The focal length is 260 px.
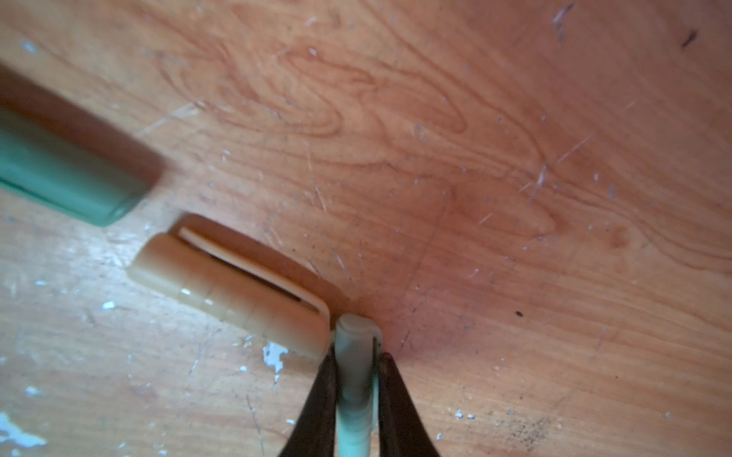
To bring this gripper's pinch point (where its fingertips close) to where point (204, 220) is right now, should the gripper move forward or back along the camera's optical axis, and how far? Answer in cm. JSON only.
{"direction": "back", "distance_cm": 2.0}

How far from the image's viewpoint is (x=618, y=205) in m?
0.097

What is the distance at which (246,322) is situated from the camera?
75 millimetres

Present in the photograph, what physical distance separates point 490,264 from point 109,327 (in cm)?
12.9

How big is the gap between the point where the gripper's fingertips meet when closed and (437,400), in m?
0.045

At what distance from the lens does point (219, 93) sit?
0.217ft

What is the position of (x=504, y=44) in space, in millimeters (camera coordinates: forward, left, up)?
(74, -42, 48)

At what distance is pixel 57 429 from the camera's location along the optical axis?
8.8 cm

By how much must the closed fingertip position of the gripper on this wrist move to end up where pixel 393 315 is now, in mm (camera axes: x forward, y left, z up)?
(0, -12, 19)

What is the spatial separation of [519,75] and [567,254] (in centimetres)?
6.7

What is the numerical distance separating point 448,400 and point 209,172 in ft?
0.413

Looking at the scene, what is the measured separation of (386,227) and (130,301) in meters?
0.082

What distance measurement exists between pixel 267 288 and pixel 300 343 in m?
0.019

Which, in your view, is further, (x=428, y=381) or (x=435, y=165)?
(x=428, y=381)

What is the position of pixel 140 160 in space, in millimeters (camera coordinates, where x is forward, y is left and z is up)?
(68, 57, 15)

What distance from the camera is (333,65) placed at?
2.69 inches

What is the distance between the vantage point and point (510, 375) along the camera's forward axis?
115mm

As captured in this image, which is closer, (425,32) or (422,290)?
(425,32)

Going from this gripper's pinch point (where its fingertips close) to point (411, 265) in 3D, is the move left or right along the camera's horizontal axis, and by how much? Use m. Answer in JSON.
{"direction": "right", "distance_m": 0.018}

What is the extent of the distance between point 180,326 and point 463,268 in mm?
99

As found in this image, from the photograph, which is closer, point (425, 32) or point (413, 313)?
point (425, 32)

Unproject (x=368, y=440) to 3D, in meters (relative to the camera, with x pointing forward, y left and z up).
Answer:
(0.090, -0.004, -0.071)

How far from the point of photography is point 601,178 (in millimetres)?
92

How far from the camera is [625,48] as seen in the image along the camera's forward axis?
79 mm

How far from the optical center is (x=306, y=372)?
97mm
